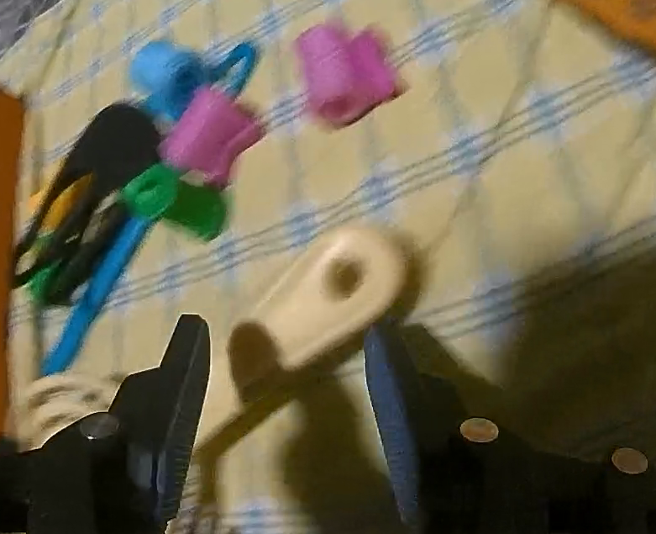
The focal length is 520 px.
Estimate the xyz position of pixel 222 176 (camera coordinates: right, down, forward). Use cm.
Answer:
(-3.9, -3.3, 18.4)

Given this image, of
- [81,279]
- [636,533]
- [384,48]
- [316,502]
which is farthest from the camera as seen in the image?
[81,279]

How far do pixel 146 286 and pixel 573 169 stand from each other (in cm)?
15.9

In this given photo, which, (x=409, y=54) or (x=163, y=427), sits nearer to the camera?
(x=163, y=427)

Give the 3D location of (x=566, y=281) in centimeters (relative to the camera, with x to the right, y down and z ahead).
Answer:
(6.2, 0.5, 12.4)

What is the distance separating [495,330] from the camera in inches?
5.14

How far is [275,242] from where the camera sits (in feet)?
0.562

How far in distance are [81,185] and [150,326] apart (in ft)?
0.221

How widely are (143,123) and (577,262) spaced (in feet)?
0.513

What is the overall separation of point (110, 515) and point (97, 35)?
285mm

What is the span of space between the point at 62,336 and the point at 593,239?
211mm

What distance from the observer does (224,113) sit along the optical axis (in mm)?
175

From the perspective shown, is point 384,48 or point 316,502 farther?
point 384,48

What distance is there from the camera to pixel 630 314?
0.374 ft

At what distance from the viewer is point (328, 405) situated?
0.489 feet

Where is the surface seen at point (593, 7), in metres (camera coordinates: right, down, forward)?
(0.079, -0.071, 0.122)

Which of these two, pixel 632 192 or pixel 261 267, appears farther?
pixel 261 267

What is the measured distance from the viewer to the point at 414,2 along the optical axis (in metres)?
0.164

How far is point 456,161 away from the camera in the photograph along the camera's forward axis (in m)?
0.145

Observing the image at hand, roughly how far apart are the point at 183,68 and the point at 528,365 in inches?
6.45

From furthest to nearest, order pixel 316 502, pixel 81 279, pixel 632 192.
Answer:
pixel 81 279 > pixel 316 502 > pixel 632 192

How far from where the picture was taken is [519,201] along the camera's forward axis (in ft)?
0.439

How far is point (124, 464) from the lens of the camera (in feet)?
0.249
